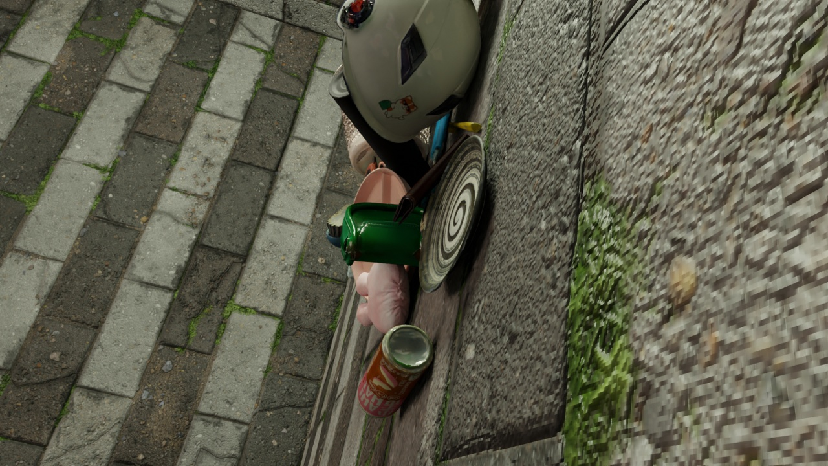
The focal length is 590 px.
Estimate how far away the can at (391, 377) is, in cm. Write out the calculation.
Edges: (418, 327), (372, 416)
Physical span across the view ≈ 11.5 cm
Apparent span = √((418 - 372)² + (416 - 327)²) = 100 px
Distance = focal length × physical span / apparent span = 590 × 11.5 / 100 = 67.8 cm
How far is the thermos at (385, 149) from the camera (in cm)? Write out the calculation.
Edges: (330, 84), (425, 174)
Physical span across the view ≈ 21.4 cm
Apparent span = √((425 - 330)² + (174 - 84)²) = 131 px
Distance = focal length × physical span / apparent span = 590 × 21.4 / 131 = 96.4 cm
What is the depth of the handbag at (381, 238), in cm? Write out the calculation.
Edges: (339, 237), (421, 237)
Physical span across the view ≈ 11.4 cm
Apparent span = 421 - 339 = 82 px
Distance = focal length × physical span / apparent span = 590 × 11.4 / 82 = 82.0 cm
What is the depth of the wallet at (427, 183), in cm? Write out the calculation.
Edges: (468, 135), (393, 220)
Physical span across the view ≈ 14.9 cm
Apparent span = √((468 - 393)² + (220 - 135)²) = 113 px
Distance = focal length × physical span / apparent span = 590 × 14.9 / 113 = 77.8 cm
